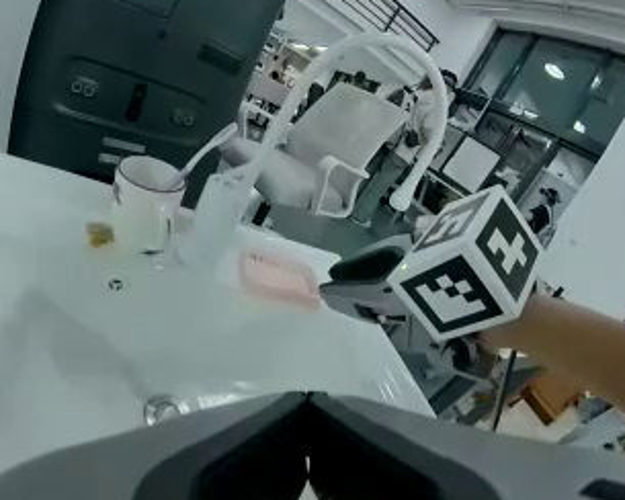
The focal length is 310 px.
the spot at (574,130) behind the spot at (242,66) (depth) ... 125.8 inches
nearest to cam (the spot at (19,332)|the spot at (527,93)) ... The spot at (19,332)
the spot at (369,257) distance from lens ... 12.5 inches
